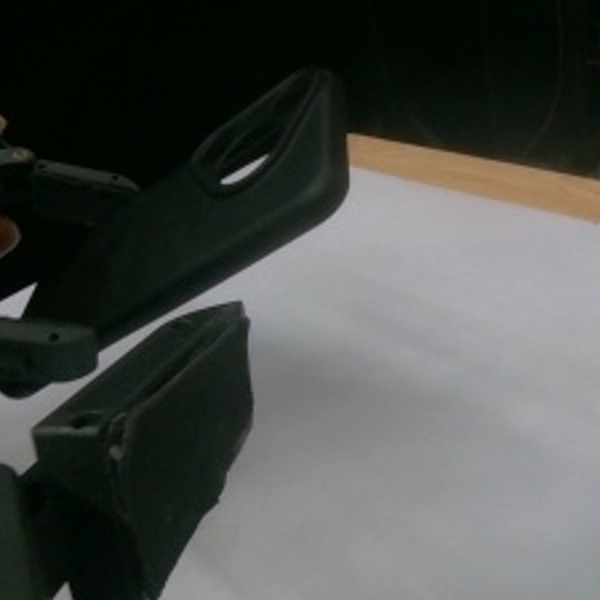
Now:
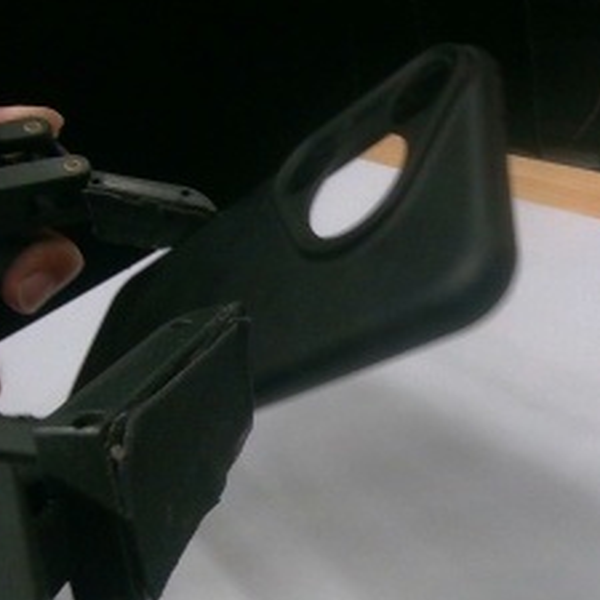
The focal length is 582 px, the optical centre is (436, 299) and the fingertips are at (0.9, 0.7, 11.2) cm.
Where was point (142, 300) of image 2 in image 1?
[78, 259]
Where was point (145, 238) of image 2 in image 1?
[79, 213]
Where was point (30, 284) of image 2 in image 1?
out of view
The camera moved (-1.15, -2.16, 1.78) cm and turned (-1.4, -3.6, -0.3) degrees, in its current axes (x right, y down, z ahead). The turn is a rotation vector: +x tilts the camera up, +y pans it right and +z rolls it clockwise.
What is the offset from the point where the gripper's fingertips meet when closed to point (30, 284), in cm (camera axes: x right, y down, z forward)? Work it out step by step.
Match in image 1: out of view, so can't triangulate
Depth by eye ≈ 18.9 cm
Right of the camera = (x - centre x) × depth / focal length = (30 - 436) × 18.9 / 582 = -13.2 cm
Down from the camera = (y - centre y) × depth / focal length = (284 - 299) × 18.9 / 582 = -0.5 cm
Offset = (right, down, depth) - fingertips = (-13.2, -0.5, 18.9) - (0.9, 0.7, 11.2) = (-14.1, -1.2, 7.7) cm
Is that point where the fingertips would close? no
